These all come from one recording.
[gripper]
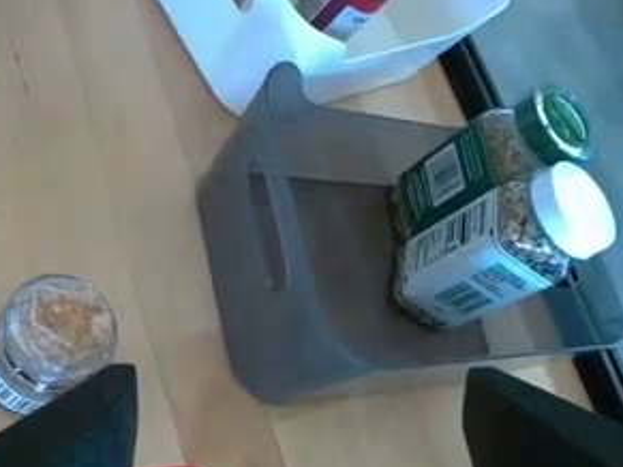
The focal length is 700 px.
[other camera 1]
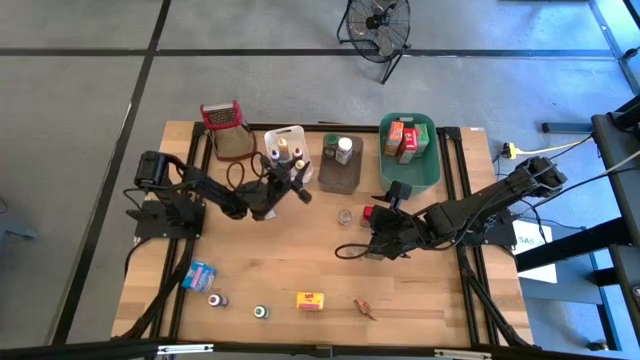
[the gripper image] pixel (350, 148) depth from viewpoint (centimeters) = 38
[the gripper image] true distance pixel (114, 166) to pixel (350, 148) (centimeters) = 13
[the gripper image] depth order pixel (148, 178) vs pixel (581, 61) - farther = pixel (581, 61)
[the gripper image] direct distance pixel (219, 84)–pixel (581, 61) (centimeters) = 255
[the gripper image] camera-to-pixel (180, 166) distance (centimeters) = 35
